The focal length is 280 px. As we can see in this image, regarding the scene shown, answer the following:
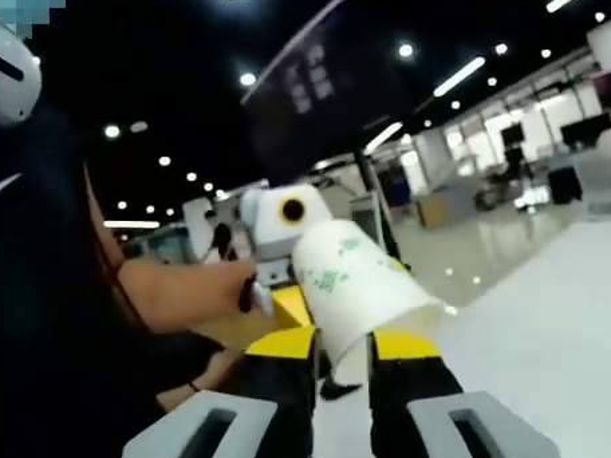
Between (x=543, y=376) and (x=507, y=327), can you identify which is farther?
(x=507, y=327)

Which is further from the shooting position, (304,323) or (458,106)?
(458,106)

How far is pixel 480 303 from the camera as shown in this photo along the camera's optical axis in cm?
66.4

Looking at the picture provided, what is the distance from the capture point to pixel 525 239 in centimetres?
279.9

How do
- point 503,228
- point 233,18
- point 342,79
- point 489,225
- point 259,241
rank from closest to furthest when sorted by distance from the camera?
point 259,241
point 342,79
point 233,18
point 503,228
point 489,225

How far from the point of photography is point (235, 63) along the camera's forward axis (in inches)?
99.60

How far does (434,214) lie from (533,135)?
8.616 ft

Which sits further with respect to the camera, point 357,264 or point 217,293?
point 217,293

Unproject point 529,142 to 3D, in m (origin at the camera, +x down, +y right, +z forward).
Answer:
(-1.587, 4.255, 3.986)

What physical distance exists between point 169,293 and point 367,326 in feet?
1.09

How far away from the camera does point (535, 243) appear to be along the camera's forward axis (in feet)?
8.40

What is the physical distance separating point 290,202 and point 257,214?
0.04m

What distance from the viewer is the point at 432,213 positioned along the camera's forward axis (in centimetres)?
505.5

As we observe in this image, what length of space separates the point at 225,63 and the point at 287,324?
9.856ft

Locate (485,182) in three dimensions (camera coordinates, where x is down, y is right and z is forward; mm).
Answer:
(-860, 3517, 4711)

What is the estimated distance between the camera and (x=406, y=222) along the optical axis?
5726 millimetres

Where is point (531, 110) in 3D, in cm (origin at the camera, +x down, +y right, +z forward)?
(-221.6, 428.3, 380.2)

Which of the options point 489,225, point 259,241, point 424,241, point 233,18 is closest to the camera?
point 259,241

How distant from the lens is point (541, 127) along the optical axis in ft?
12.29

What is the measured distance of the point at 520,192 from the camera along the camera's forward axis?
420.3 centimetres

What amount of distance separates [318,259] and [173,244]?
24.161ft

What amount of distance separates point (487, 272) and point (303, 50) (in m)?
2.91

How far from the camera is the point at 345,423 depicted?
0.44m
